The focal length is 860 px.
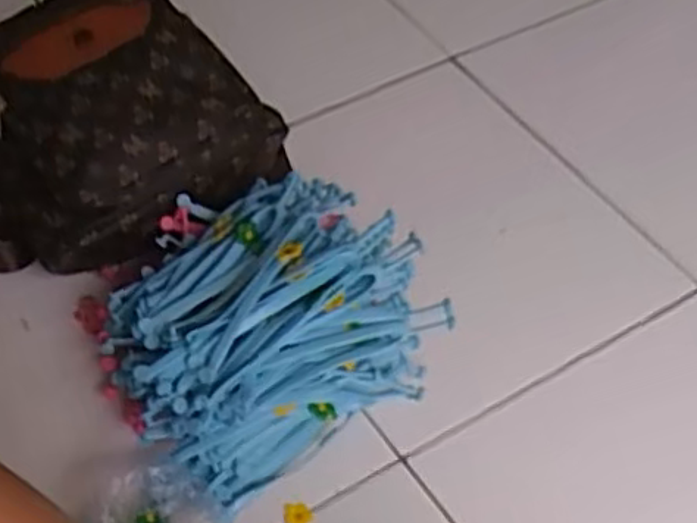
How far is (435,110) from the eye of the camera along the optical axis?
1080mm

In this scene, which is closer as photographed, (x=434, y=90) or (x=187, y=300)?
(x=187, y=300)

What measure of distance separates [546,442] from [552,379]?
0.198ft

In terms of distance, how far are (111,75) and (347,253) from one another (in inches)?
10.76

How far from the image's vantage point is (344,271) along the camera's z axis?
0.686m

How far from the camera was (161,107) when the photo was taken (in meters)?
0.765

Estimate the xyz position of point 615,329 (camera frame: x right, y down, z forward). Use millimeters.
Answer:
(250, 72, 911)

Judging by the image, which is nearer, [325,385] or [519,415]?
[325,385]

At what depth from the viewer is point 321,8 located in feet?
3.721

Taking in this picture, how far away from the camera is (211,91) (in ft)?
2.593

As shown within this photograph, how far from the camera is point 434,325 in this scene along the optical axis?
71.7 centimetres

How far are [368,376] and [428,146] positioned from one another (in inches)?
15.43

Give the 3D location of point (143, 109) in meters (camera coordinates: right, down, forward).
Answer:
(-0.181, -0.133, 0.761)

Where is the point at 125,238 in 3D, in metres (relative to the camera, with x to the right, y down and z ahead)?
(-0.202, -0.022, 0.772)

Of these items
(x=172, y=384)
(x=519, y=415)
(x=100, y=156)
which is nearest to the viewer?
(x=172, y=384)

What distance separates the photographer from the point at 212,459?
67.7 cm

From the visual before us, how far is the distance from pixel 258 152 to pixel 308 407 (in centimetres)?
24.7

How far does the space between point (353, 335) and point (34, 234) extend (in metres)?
0.303

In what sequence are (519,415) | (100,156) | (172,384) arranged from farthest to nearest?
1. (519,415)
2. (100,156)
3. (172,384)

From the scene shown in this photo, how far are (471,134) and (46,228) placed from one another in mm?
519

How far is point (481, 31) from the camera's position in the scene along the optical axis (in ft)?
3.813

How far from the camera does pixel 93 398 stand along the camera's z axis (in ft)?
2.406

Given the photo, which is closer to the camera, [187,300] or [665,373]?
[187,300]
